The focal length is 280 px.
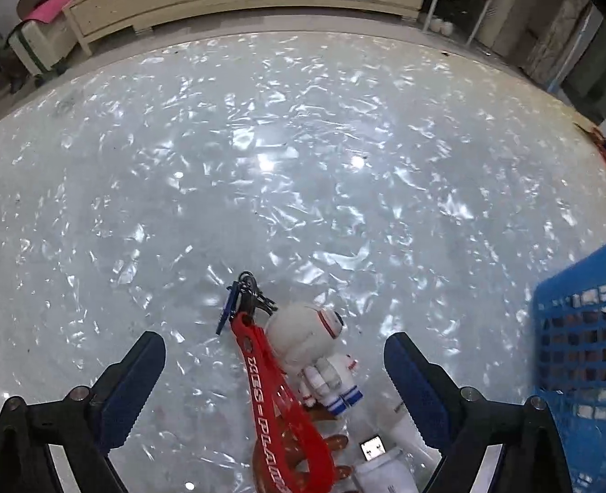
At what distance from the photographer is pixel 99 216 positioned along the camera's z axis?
16.1 centimetres

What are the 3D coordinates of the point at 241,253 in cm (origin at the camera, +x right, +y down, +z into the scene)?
(-3.6, 0.4, 16.1)

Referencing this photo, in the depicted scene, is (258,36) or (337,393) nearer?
(337,393)

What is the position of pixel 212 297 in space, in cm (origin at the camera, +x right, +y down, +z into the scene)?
(-5.1, 2.9, 15.2)

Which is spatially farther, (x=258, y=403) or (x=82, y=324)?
(x=82, y=324)

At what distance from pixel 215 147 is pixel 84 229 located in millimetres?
116

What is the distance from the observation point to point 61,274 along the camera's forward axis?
0.474 ft

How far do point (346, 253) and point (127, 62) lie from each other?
320mm

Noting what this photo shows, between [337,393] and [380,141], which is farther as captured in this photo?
[380,141]

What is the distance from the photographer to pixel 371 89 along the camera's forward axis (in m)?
0.213

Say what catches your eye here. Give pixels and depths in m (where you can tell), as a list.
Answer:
- shiny white table [240,160]: 0.181 m
- red strap [280,413]: 0.104 m
- astronaut keychain [317,350]: 0.114 m
- white charger [389,486]

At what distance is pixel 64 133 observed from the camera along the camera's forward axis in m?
0.185

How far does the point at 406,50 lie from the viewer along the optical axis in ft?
0.796

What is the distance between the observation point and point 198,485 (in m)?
0.113

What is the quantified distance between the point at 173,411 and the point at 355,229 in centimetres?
15.7

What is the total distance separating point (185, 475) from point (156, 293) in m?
0.118

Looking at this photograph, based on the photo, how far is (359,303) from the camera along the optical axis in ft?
0.512

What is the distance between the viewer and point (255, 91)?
0.204m
